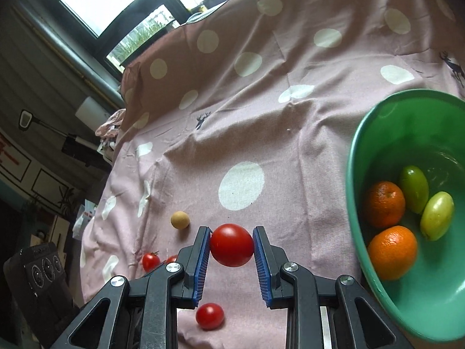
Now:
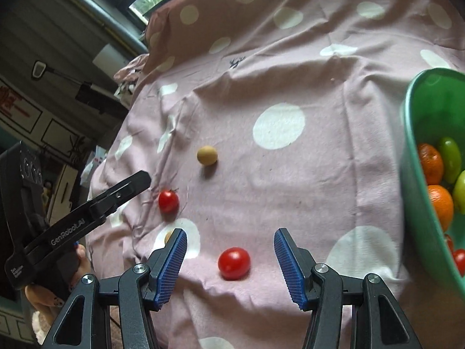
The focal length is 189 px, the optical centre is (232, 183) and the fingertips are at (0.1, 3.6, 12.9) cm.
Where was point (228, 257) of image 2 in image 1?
[204, 312]
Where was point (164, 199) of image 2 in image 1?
[147, 261]
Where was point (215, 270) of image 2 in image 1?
[194, 324]
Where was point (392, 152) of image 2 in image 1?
[344, 203]
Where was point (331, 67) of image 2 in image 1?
[287, 117]
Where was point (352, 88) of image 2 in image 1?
[305, 138]
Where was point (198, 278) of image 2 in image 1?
[180, 330]
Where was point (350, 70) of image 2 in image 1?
[305, 116]
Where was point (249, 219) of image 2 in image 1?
[220, 277]
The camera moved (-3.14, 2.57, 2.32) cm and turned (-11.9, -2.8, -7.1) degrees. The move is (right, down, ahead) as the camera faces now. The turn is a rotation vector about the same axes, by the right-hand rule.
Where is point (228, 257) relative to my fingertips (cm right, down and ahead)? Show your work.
Match in image 1: (204, 312)
Lens distortion: too large to triangulate
Depth by eye ≈ 16.0 cm
Right of the camera ≈ -0.3 cm
Down from the camera ≈ 6.6 cm
From the fingertips = (right, down, depth) - fingertips = (-0.3, 6.6, 16.0) - (0.1, 3.6, 12.9) = (-0.4, 3.0, 3.1) cm
Would closing now pinch that exact spot? no
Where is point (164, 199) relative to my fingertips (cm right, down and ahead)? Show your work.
Match in image 1: (147, 261)
Lens distortion: too large to triangulate
Depth by eye ≈ 23.7 cm
Right of the camera ≈ -8.9 cm
Down from the camera ≈ 2.1 cm
From the fingertips = (right, down, depth) - fingertips = (-8.9, 2.1, 23.7) - (0.1, 3.6, 12.9) = (-9.0, -1.5, 10.8) cm
Would closing now pinch that exact spot? no
